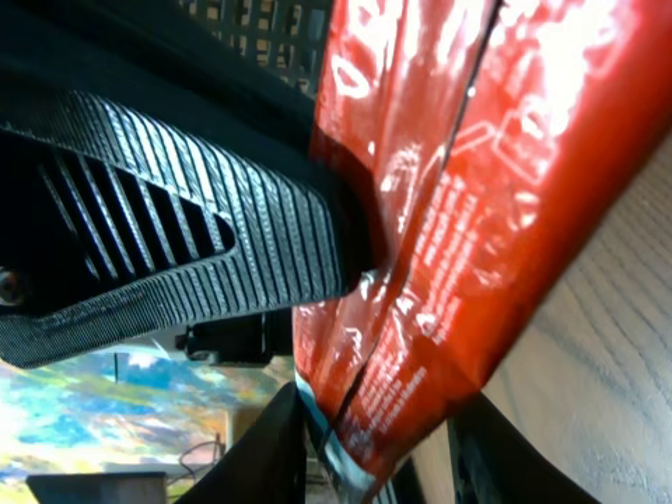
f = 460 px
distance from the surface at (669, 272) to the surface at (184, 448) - 182 cm
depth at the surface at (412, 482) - 34 cm
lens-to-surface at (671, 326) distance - 16 cm
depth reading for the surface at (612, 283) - 18 cm
